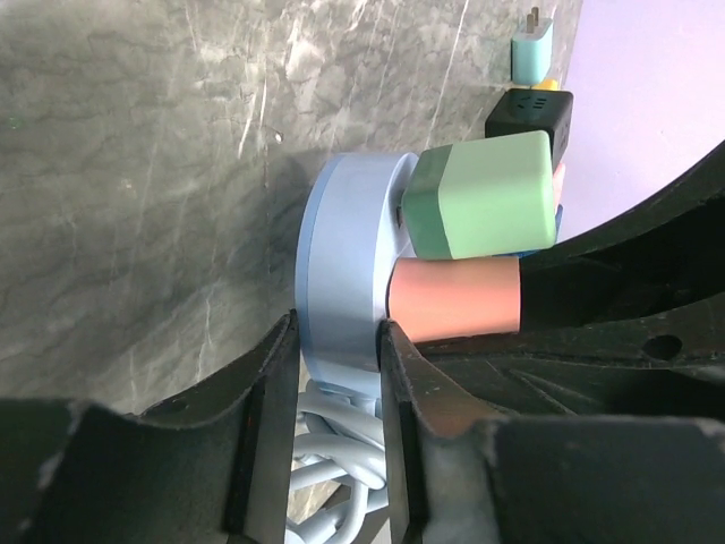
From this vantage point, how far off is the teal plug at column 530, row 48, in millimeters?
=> 383 millimeters.
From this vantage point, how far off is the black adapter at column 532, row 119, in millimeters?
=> 371 millimeters.
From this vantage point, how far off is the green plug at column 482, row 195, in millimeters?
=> 133 millimeters.
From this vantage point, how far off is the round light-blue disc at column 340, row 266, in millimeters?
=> 142 millimeters.
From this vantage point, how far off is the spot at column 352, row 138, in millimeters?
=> 228 millimeters.
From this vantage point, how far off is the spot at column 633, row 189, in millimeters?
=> 642 millimeters.
